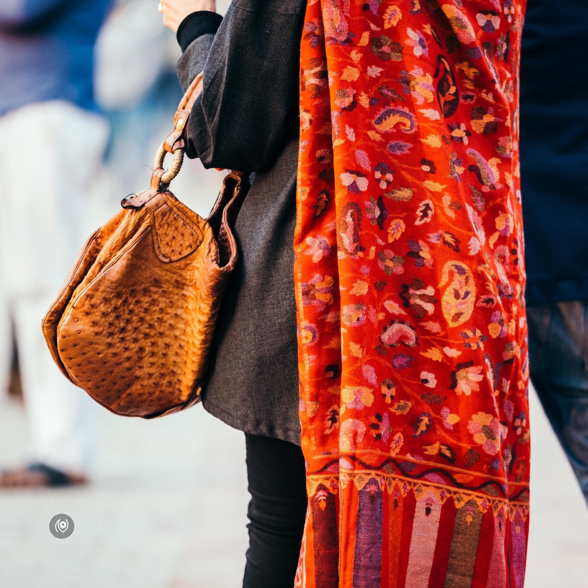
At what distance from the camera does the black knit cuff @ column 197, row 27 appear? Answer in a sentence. Seen from the camera, the black knit cuff @ column 197, row 27 lies at a depth of 58.2 in.
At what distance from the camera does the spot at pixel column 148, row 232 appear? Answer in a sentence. Seen from the camera, the spot at pixel column 148, row 232 lies at a depth of 56.3 in.
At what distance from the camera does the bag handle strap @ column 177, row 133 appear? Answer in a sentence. Seen from the camera, the bag handle strap @ column 177, row 133 lies at a depth of 56.5 in.
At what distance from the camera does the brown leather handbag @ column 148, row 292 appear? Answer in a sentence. Seen from the camera, the brown leather handbag @ column 148, row 292 lies at a depth of 57.2 in.
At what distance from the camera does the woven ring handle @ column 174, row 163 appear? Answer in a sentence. Seen from the camera, the woven ring handle @ column 174, row 163 lies at a depth of 57.4 in.
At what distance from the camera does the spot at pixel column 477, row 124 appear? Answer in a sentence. Seen from the camera, the spot at pixel column 477, row 124 lies at a depth of 54.0 in.
